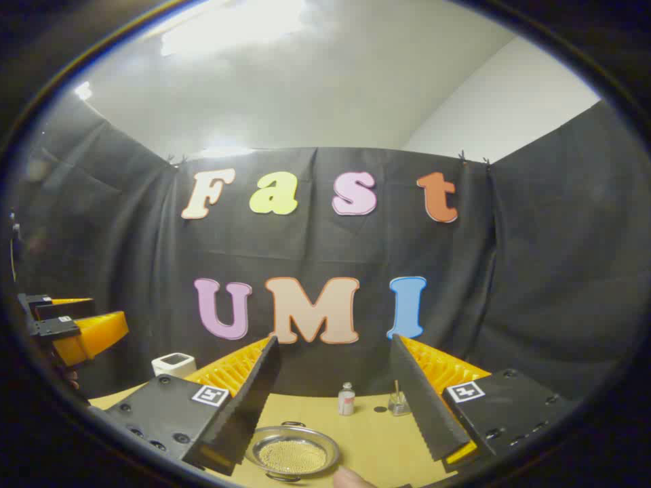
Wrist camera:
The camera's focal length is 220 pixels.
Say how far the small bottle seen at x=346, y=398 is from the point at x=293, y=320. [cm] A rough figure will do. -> 41 cm.
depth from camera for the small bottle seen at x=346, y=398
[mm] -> 596 mm.
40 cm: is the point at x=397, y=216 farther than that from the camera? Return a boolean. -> True
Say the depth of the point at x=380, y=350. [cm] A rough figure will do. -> 78 cm.
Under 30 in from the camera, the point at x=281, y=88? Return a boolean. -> False
